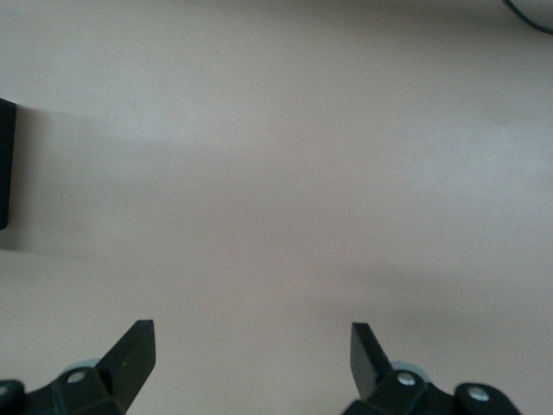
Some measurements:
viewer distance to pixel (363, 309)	59.7 centimeters
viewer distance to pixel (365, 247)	58.7 centimeters
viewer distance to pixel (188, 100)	56.5 centimeters
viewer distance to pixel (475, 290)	59.3 centimeters
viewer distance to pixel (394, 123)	56.7 centimeters
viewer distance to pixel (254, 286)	59.4 centimeters
